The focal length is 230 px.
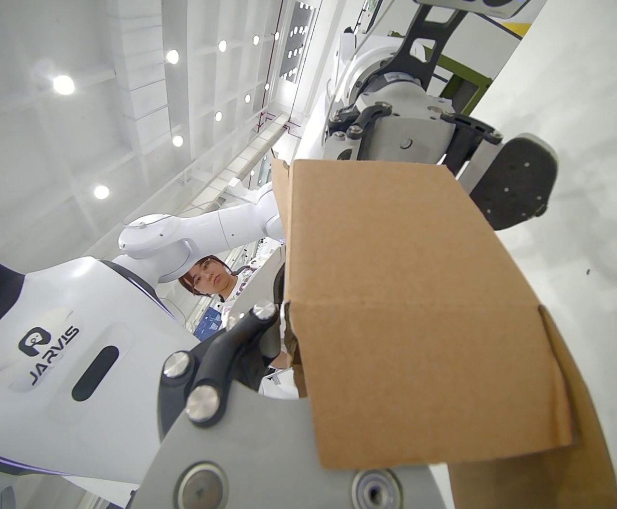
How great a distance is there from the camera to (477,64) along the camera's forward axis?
920 millimetres

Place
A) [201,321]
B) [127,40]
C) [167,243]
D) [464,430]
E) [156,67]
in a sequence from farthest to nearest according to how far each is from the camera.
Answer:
[201,321]
[156,67]
[127,40]
[167,243]
[464,430]

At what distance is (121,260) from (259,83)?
22.734 ft

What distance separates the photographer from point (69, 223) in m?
3.494

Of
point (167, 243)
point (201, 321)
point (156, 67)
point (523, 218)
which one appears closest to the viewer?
point (523, 218)

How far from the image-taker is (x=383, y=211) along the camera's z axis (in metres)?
0.097

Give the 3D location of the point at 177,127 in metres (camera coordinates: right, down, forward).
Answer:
(-2.727, -2.329, 4.698)

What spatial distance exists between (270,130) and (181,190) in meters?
2.811

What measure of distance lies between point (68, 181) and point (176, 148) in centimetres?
204.9

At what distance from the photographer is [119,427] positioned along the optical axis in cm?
26.2

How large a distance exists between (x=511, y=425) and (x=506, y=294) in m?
0.036

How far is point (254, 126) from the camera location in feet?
21.146

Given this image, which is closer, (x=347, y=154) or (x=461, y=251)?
(x=461, y=251)

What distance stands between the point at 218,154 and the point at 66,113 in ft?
9.850

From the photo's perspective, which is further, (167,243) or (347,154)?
(167,243)

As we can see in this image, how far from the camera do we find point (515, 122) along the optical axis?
282 mm

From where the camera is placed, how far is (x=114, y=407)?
0.873 ft

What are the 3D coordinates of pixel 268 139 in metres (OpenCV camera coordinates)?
(-1.043, -2.656, 6.122)

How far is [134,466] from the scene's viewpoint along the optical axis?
10.05 inches

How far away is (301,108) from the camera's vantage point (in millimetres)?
6031

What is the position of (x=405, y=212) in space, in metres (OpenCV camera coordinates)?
(0.041, -0.011, 0.096)

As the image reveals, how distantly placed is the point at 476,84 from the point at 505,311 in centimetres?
71.2

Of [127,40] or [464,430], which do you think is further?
[127,40]
